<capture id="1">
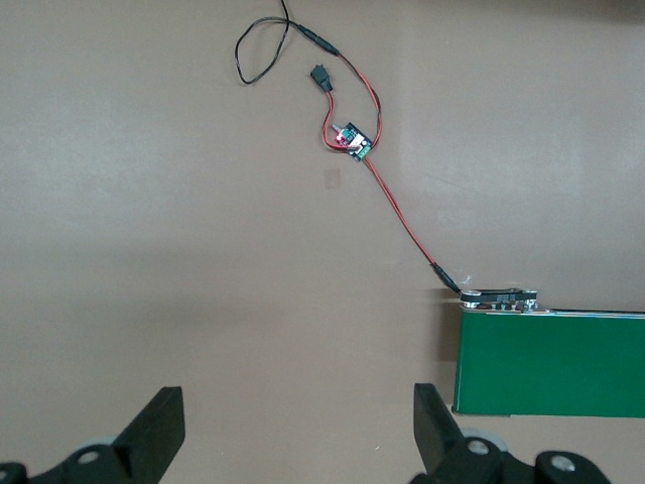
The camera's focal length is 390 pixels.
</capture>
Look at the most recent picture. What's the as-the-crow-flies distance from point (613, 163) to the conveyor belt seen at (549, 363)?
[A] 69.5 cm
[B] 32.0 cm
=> [B] 32.0 cm
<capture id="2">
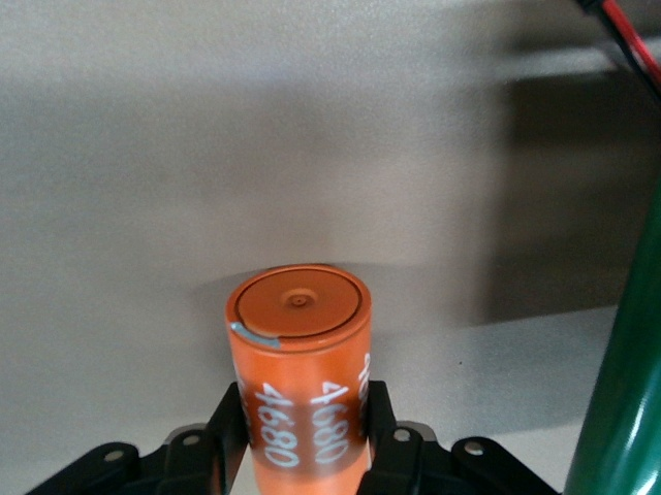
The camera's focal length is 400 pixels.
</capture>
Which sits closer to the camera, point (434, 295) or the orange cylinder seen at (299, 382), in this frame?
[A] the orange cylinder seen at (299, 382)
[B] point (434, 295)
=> [A] the orange cylinder seen at (299, 382)
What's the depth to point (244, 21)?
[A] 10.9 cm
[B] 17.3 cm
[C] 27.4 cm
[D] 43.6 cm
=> [A] 10.9 cm
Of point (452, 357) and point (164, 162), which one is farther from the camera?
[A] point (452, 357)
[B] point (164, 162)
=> [A] point (452, 357)
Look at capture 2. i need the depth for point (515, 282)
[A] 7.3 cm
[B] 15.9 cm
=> [B] 15.9 cm
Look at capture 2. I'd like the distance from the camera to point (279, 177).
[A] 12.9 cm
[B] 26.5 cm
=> [A] 12.9 cm
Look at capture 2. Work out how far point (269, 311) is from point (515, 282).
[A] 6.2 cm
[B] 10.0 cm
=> [B] 10.0 cm
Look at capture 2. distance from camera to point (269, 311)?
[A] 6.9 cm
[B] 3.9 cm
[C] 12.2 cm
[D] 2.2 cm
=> [C] 12.2 cm
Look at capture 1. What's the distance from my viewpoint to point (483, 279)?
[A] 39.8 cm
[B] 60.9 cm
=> [B] 60.9 cm
